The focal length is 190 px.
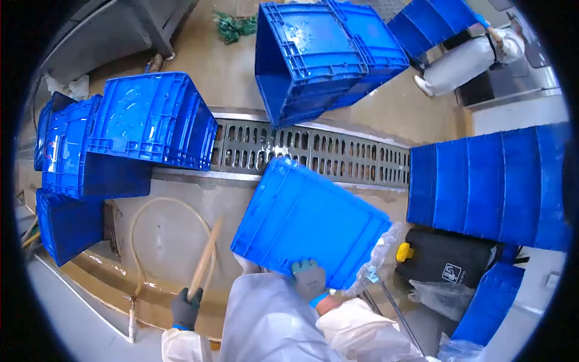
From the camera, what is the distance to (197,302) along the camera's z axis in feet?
1.165

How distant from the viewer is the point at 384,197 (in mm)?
1168

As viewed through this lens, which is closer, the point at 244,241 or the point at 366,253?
the point at 244,241

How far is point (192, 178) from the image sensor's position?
0.906m

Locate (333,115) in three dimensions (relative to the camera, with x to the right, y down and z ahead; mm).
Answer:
(237, -416, 1077)

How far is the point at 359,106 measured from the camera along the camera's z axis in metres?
1.107

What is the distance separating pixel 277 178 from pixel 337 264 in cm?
29.3

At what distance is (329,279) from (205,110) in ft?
2.510

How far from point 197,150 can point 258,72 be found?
1.971 ft

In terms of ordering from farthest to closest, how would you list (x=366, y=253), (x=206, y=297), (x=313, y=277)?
(x=206, y=297), (x=366, y=253), (x=313, y=277)

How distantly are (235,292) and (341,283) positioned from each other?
1.337ft

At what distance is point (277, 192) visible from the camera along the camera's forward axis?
42.4 cm

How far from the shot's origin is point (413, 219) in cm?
115.5

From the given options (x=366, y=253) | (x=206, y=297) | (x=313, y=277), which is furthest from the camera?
(x=206, y=297)

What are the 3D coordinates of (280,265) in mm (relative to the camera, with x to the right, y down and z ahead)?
(-38, 219, 456)

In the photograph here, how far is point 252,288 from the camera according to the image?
0.588 metres

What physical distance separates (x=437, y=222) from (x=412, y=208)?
0.270 meters

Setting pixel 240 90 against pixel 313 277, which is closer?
pixel 313 277

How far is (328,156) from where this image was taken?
109.4cm

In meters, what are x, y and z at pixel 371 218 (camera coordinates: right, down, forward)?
(0.212, 0.097, 0.474)

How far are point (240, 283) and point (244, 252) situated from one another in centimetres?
31.8

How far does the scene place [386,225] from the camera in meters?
0.484
